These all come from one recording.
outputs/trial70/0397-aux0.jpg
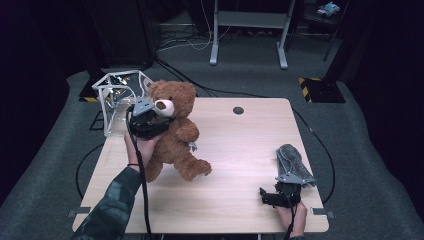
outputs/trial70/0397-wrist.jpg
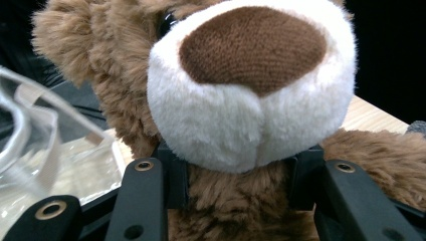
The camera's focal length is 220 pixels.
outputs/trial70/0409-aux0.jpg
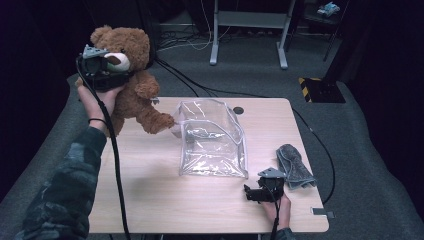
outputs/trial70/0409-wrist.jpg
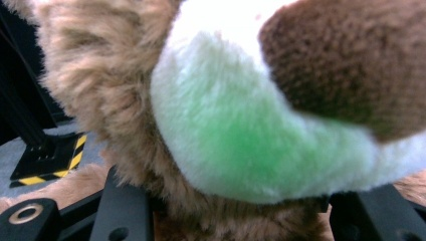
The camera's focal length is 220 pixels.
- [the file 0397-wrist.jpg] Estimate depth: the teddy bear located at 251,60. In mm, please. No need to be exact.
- approx. 58mm
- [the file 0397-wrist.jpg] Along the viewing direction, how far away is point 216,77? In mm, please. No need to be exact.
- approx. 60mm
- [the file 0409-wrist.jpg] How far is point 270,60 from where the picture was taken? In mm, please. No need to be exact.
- approx. 44mm
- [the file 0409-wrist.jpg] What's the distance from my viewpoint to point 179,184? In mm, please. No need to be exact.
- approx. 64mm
